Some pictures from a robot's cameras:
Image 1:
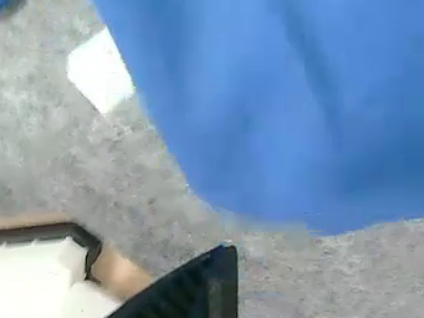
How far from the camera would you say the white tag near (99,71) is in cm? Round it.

19 cm

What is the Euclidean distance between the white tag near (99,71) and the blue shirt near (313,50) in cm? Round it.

7 cm

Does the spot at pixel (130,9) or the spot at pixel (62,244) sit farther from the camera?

the spot at pixel (62,244)

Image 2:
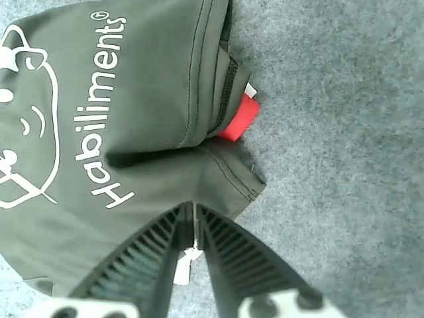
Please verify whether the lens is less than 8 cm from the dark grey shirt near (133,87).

no

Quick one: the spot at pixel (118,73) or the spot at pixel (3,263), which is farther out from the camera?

the spot at pixel (3,263)

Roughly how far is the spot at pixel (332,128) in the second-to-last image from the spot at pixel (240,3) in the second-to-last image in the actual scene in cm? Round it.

4 cm

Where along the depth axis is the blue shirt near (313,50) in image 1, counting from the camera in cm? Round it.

16 cm

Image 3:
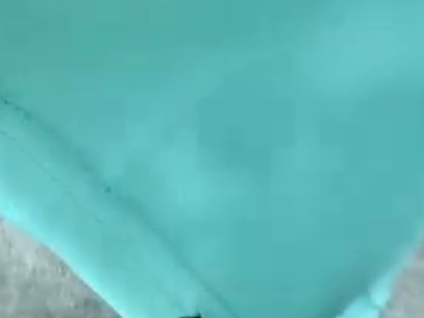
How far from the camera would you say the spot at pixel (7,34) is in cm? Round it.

13 cm

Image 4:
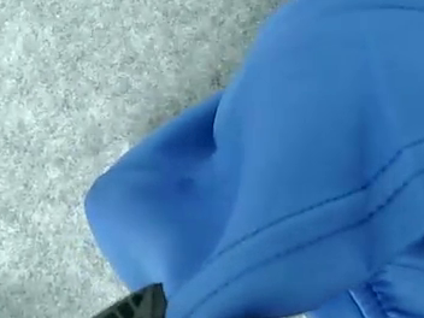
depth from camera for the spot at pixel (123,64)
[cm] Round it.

22 cm

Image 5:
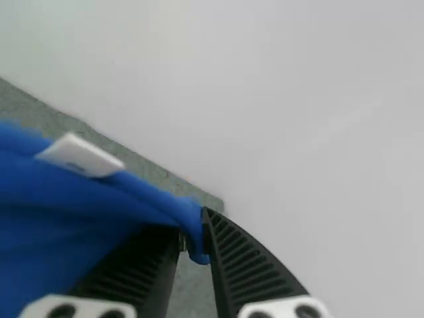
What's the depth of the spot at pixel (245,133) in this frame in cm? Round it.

64 cm

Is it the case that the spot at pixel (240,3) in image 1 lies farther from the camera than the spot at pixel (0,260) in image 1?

no

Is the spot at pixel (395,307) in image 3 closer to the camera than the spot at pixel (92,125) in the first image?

yes

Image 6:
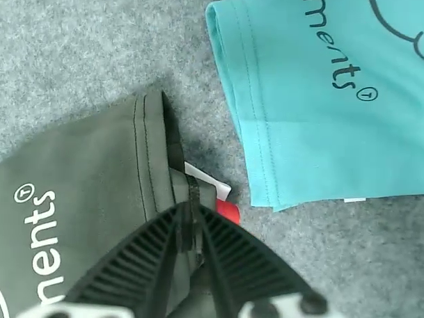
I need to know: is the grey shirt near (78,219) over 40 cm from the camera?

no

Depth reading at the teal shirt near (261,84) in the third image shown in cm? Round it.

13 cm

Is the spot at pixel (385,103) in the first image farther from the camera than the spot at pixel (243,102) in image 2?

no

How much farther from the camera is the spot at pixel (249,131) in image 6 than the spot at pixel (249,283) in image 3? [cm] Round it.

8 cm

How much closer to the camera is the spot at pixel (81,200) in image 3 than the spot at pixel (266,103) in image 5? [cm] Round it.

45 cm

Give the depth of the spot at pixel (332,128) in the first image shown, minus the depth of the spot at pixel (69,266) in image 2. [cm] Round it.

-8 cm

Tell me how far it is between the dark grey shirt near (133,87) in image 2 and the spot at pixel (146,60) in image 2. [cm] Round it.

2 cm

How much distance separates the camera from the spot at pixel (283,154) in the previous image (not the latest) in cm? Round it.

67 cm

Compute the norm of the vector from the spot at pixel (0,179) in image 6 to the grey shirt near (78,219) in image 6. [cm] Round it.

6 cm

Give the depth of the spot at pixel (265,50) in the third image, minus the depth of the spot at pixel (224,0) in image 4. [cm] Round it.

-8 cm

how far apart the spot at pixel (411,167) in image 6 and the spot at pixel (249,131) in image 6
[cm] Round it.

11 cm

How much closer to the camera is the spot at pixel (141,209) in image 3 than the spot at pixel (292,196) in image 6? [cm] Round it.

8 cm

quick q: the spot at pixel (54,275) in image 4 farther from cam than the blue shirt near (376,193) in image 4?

yes

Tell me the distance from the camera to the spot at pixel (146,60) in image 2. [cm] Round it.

19 cm

